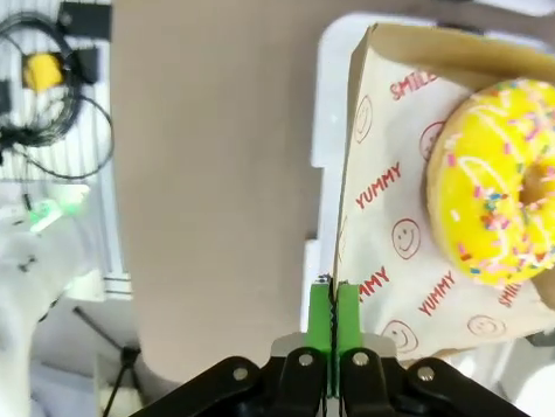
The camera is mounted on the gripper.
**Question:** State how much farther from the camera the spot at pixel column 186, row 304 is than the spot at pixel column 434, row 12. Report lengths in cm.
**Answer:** approx. 16.5 centimeters

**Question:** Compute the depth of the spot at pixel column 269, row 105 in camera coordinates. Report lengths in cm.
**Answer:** approx. 49.2 centimeters

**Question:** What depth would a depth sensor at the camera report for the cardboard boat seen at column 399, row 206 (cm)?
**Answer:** approx. 19.1 centimeters

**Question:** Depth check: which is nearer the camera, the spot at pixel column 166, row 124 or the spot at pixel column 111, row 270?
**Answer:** the spot at pixel column 166, row 124

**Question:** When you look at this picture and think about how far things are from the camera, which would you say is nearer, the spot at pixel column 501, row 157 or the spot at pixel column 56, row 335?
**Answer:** the spot at pixel column 501, row 157

